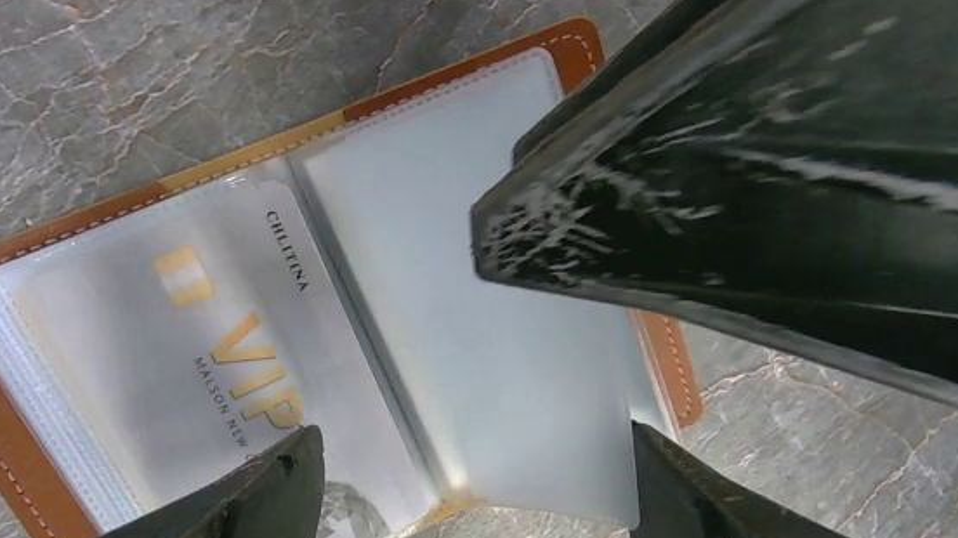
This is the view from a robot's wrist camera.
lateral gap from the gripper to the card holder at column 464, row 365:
left by 0.2 cm
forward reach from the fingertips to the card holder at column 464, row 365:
2.2 cm
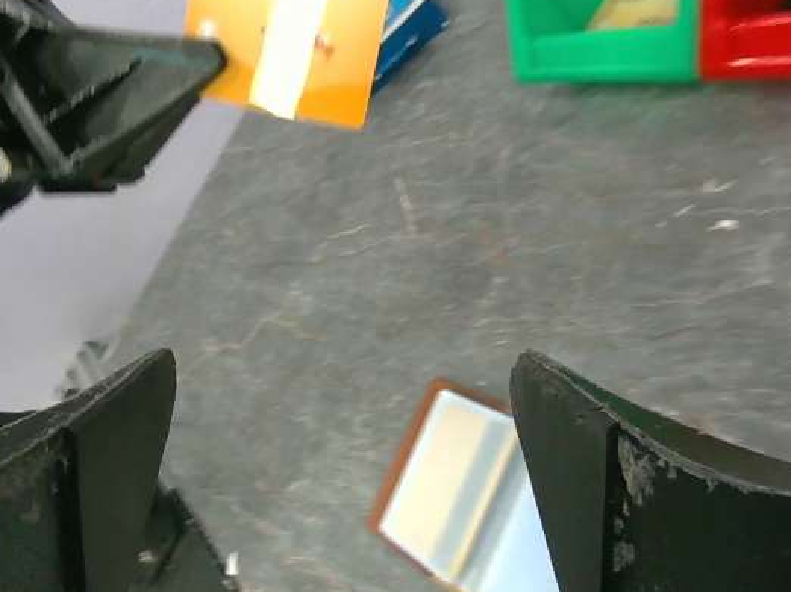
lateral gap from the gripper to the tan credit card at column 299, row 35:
left by 1.6 cm
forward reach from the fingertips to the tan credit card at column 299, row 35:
14.4 cm
